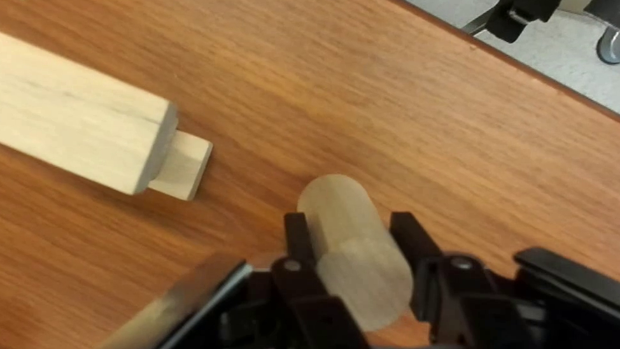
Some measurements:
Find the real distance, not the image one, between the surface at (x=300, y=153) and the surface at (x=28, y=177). 13.9 cm
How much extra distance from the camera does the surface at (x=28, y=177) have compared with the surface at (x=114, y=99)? 9.1 cm
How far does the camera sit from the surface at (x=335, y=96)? 23.5 cm
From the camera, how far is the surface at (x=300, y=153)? 23.6 cm
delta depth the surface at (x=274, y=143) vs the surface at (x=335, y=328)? 14.2 cm
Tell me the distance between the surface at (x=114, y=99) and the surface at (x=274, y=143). 10.5 cm
